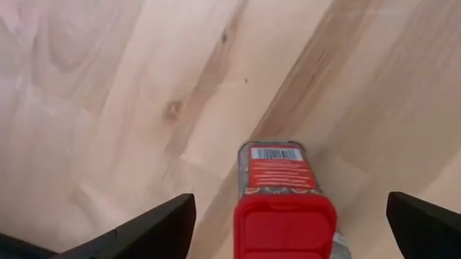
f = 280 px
I can touch the standing red spice block with my fingertips by moving 0 cm left, 2 cm down and 1 cm forward.
